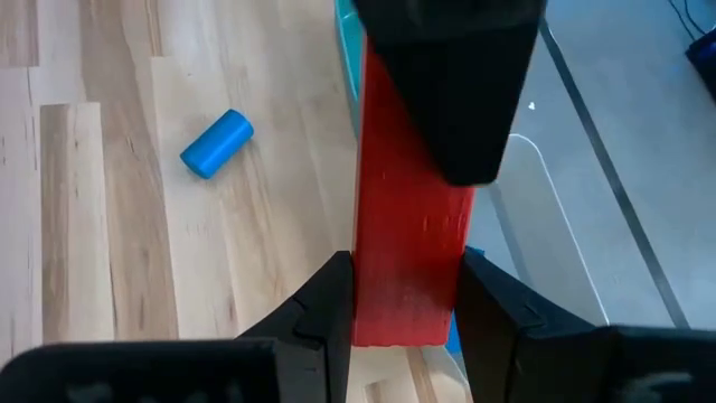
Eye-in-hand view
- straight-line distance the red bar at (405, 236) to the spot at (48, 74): 0.388 metres
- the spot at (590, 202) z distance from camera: 1.582 metres
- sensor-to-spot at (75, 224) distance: 0.286 metres
